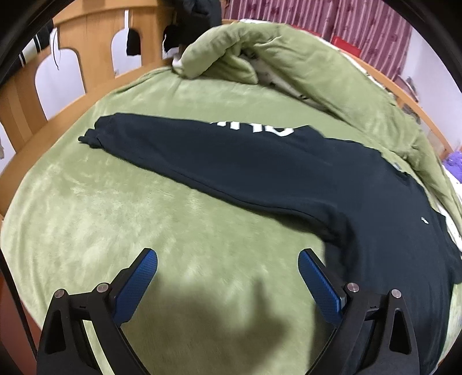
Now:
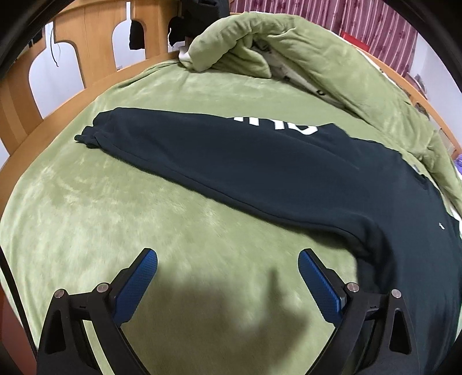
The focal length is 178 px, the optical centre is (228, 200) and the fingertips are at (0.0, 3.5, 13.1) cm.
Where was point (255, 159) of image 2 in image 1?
[233, 158]
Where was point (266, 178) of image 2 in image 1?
[242, 174]
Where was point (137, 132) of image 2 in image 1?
[135, 135]
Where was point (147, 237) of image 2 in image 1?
[142, 219]
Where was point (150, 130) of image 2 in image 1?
[147, 134]
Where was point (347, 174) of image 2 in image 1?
[317, 169]
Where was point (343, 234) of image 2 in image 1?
[306, 218]
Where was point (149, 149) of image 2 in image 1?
[146, 150]
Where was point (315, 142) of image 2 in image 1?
[291, 143]
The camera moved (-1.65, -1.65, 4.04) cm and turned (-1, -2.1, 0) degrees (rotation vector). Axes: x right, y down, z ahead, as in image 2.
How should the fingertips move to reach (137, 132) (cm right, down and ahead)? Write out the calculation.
Same point in image 1: (135, 135)
Lens distortion: too large to triangulate
Depth by eye ≈ 22.4 cm
Right of the camera ≈ -13.4 cm
Down from the camera ≈ -10.0 cm
From the fingertips = (right, down, depth) − fingertips = (-13.4, -10.0, 22.4) − (0.0, 3.5, 13.1) = (-13.4, -13.5, 9.3) cm
If I closed now, would that point be between the fingertips? no
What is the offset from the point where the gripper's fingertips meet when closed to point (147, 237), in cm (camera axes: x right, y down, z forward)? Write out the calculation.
Same point in image 1: (142, 219)
Lens distortion: too large to triangulate
Depth by eye ≈ 15.3 cm
Right of the camera ≈ -7.6 cm
Down from the camera ≈ 3.4 cm
From the fingertips = (right, down, depth) − fingertips = (-7.6, 3.4, 15.3) − (0.0, 3.5, 13.1) = (-7.6, -0.1, 2.2) cm
If I closed now, would that point be between the fingertips? no
